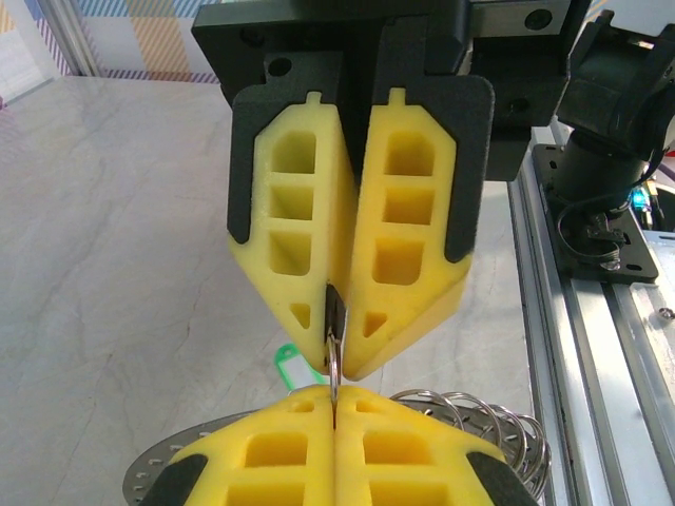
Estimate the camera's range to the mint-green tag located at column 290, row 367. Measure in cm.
27.5

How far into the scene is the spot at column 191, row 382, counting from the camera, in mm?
270

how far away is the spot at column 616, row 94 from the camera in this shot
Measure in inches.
11.1

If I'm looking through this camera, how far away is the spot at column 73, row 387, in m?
0.269

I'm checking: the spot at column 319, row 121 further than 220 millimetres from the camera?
no

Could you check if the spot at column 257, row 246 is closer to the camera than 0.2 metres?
yes

